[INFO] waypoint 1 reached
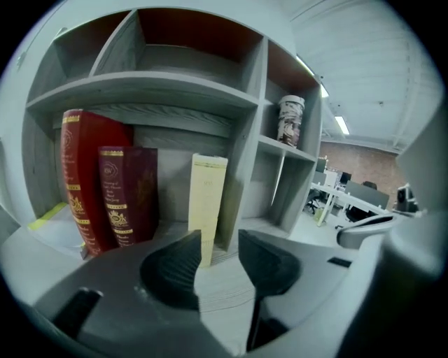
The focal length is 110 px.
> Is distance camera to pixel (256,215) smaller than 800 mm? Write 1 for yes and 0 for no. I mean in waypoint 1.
1
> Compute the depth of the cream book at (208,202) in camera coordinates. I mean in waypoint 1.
147 mm
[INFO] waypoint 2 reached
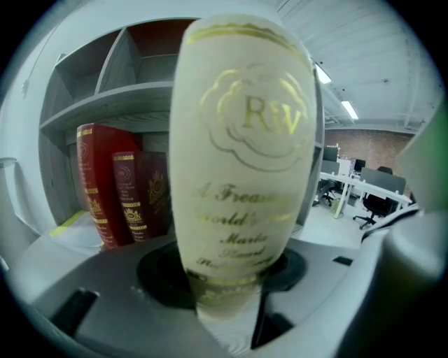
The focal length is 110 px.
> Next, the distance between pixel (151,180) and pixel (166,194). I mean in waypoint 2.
94 mm
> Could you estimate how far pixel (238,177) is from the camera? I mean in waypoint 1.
216 mm
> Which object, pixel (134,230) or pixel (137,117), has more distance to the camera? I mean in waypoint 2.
pixel (137,117)
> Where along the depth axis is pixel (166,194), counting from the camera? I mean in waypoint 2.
278 mm
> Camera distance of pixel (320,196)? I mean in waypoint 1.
2147 mm
